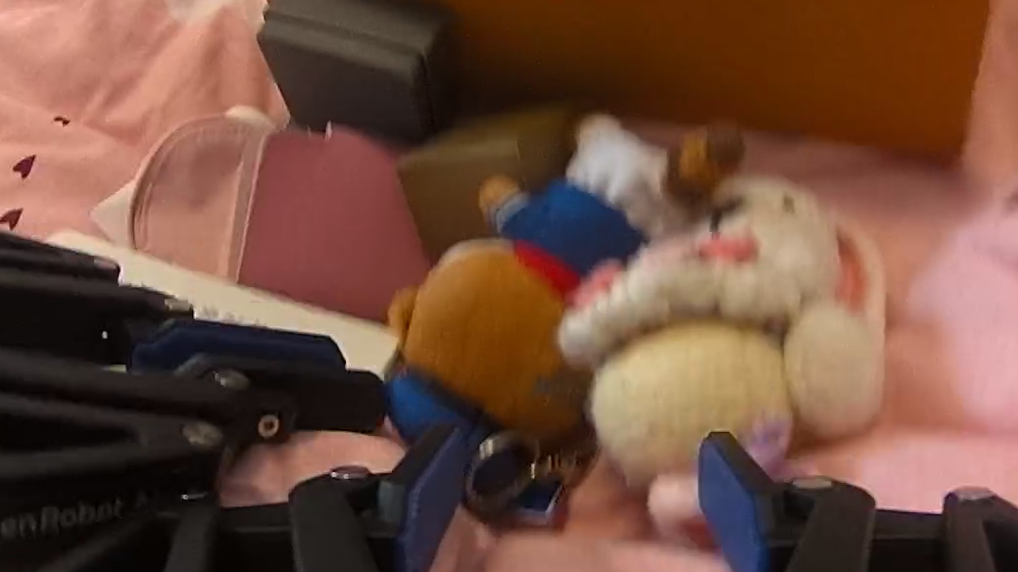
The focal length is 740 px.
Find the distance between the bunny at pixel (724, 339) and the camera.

17.9 cm

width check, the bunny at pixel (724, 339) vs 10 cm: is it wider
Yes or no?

no

